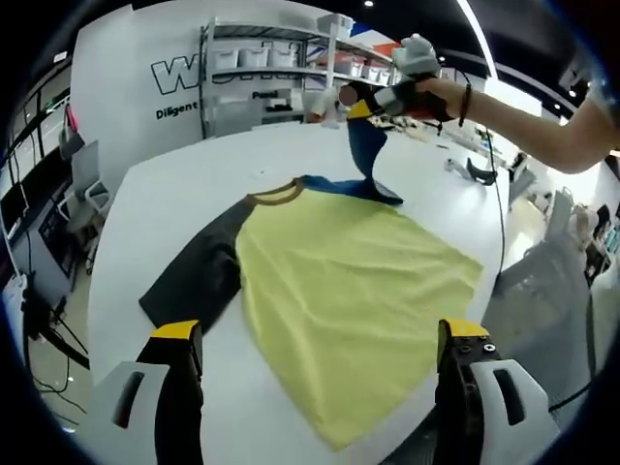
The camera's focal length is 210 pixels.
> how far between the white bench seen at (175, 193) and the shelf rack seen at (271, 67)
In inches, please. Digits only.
80.1
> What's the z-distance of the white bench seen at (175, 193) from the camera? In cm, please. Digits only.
43.9
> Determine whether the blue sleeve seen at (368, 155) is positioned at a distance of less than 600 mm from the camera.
Yep
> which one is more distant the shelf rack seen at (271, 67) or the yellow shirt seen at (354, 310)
shelf rack
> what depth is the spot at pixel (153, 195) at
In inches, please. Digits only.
17.1
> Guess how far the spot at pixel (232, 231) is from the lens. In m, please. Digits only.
0.326
